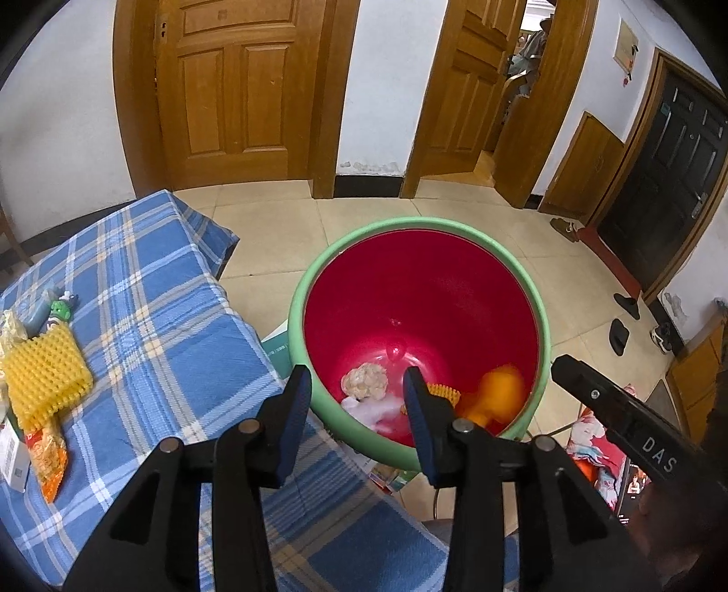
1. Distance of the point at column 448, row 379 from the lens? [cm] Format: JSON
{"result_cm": 41.9}
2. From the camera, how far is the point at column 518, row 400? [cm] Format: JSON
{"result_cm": 22.1}
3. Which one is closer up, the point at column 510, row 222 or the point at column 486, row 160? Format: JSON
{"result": "point at column 510, row 222"}
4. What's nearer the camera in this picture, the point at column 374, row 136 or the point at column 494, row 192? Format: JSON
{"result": "point at column 374, row 136"}
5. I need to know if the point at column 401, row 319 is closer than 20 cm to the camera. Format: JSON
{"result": false}
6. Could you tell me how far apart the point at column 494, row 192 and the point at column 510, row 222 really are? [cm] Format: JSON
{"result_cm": 39.1}
